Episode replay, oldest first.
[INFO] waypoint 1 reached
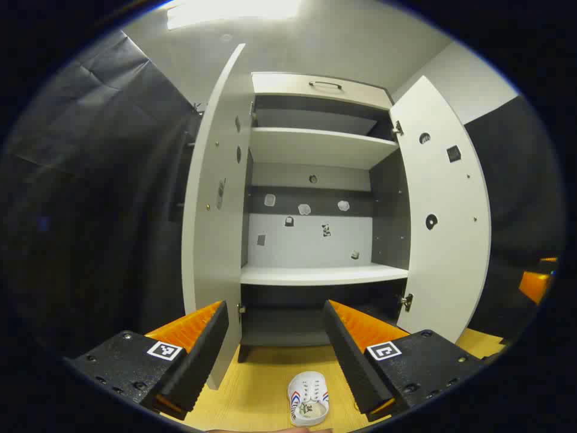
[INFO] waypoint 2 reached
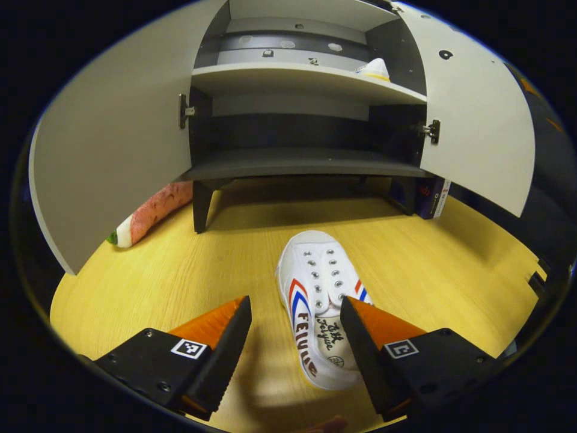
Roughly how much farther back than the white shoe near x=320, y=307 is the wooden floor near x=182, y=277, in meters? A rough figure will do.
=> About 0.08 m.
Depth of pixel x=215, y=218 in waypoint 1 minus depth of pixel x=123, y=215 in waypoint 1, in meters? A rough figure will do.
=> About -0.25 m.
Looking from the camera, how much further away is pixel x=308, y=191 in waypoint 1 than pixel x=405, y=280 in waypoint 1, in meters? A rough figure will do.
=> About 0.27 m.
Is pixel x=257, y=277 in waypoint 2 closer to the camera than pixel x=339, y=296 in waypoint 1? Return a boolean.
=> True
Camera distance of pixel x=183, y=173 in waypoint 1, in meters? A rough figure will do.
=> About 0.85 m.
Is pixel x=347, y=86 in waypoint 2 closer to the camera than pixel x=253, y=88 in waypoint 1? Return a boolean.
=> True
